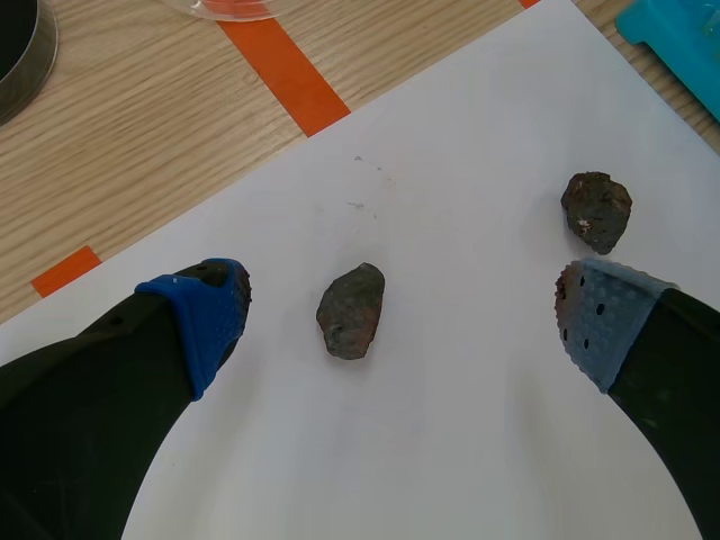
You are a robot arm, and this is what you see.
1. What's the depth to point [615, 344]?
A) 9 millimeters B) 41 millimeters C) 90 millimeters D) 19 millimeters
C
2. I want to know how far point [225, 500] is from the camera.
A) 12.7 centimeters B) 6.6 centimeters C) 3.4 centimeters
A
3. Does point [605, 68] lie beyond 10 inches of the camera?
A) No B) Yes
A
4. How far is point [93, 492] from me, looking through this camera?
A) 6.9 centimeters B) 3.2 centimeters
A
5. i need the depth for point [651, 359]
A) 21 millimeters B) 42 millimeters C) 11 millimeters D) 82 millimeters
D
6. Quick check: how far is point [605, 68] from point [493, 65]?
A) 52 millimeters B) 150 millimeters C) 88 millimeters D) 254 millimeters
A
